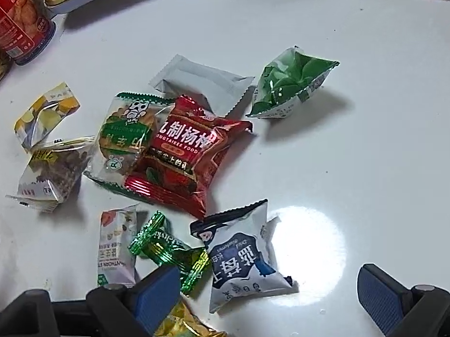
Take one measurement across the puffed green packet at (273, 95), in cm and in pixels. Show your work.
Actual size ~ 5.8 cm
Opposite edges: (251, 118), (313, 56)
Size in the image = sqrt((313 - 251)**2 + (118 - 56)**2) = 88 px
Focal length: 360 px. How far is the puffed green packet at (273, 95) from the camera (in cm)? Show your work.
Depth = focal length * actual size / size in the image = 360 * 5.8 / 88 = 23.7 cm
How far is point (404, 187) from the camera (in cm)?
21.5
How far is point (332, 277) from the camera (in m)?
0.20
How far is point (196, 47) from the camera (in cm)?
29.9
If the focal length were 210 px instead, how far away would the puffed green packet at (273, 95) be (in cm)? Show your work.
Depth = focal length * actual size / size in the image = 210 * 5.8 / 88 = 13.8 cm
